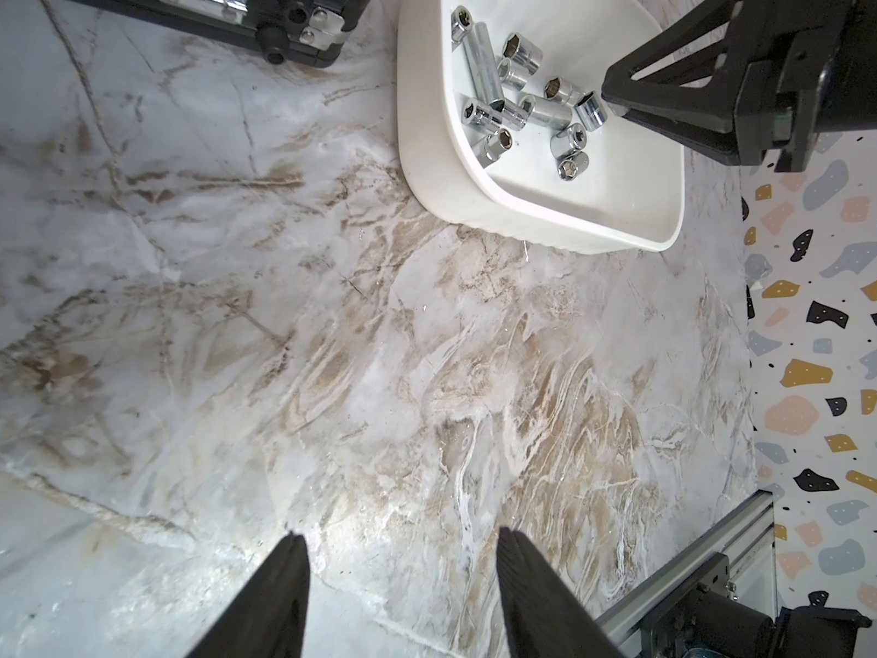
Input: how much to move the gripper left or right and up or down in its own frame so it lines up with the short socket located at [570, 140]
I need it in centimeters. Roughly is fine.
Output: In the end effector's frame, pointing the fingers straight at the short socket located at [570, 140] calls for a shift of 13 centimeters right and 9 centimeters up.
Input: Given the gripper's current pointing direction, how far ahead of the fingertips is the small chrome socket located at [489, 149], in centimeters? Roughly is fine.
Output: Approx. 21 centimeters.
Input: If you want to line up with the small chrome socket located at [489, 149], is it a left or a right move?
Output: It's right for the small chrome socket located at [489, 149].
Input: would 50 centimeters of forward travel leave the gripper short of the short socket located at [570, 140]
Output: No
